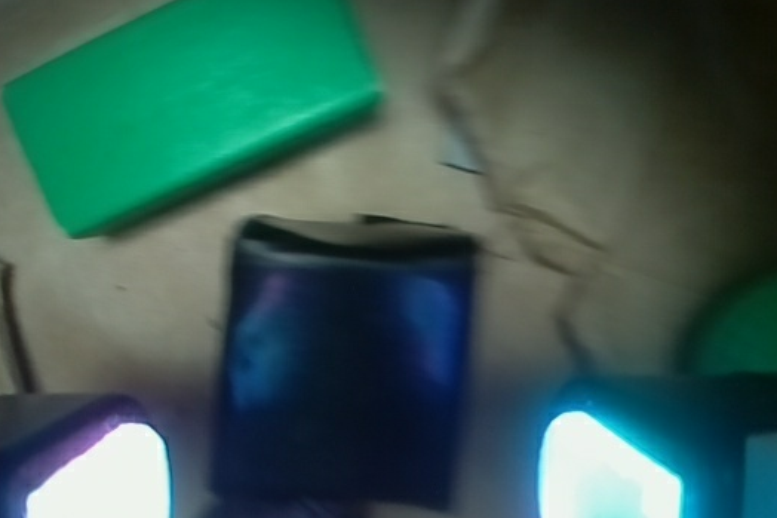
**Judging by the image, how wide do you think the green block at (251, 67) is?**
Around 3.0 cm across.

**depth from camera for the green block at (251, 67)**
I'd say 8.0 cm.

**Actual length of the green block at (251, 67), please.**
5.9 cm end to end.

